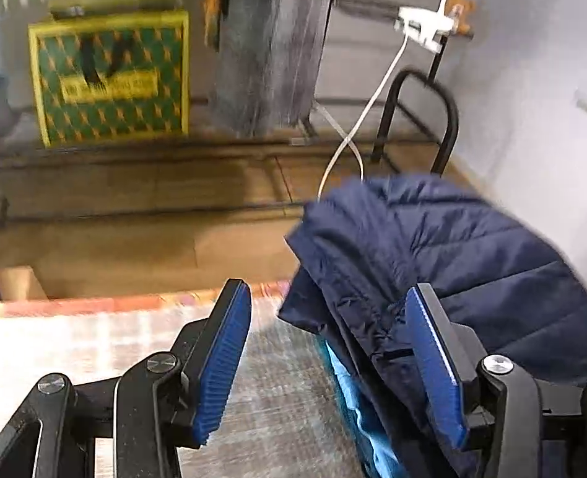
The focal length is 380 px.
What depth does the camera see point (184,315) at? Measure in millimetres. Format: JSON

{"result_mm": 420}

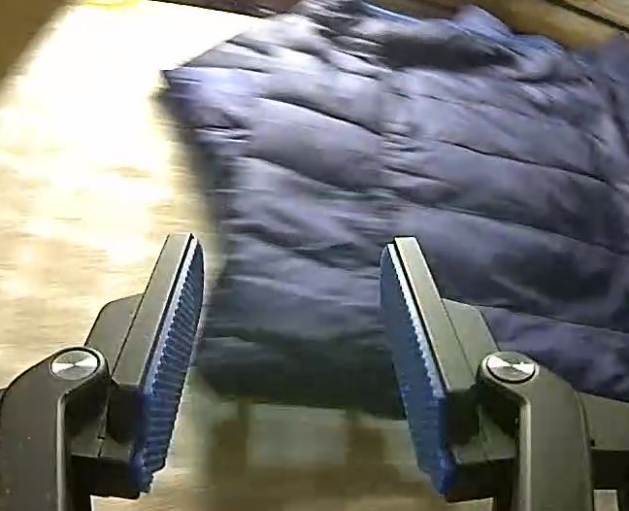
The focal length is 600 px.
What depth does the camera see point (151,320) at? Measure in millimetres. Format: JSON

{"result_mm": 94}

